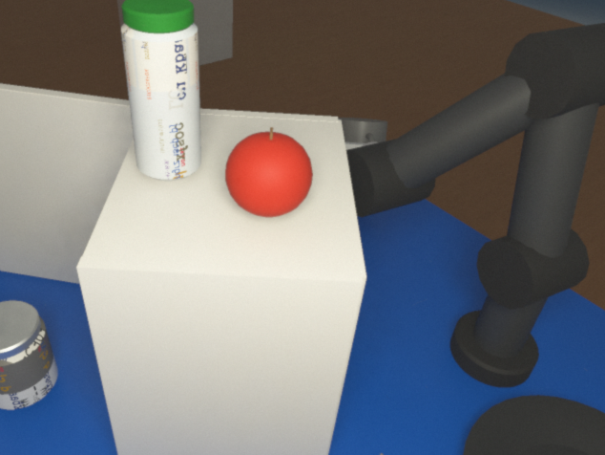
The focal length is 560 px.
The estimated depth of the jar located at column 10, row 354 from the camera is 59.3 cm.
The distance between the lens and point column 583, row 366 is 78.0 cm.
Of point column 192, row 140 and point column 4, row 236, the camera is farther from point column 4, row 236.
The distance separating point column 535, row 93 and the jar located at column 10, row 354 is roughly 60.9 cm.
